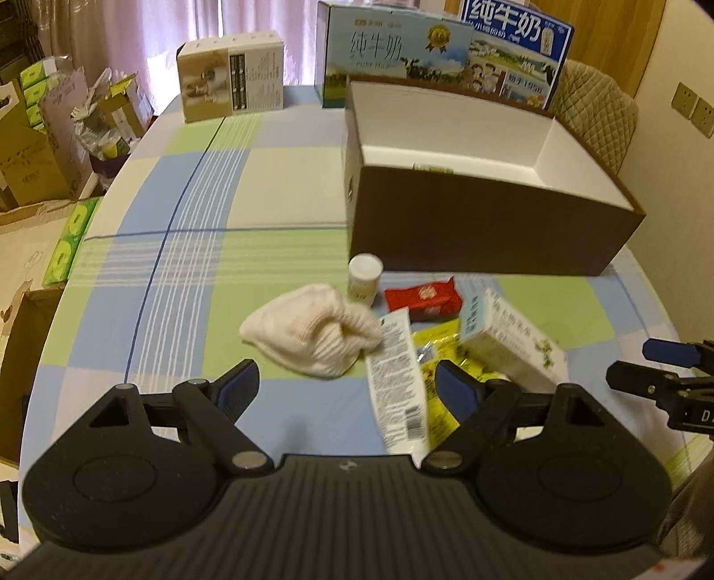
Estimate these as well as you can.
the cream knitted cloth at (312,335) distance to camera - 0.230 metres
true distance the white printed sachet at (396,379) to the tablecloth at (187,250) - 0.249 metres
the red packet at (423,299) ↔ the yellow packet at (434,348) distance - 0.049 metres
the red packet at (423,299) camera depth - 0.283 metres
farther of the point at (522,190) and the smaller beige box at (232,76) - The smaller beige box at (232,76)
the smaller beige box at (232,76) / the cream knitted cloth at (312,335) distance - 0.476 metres
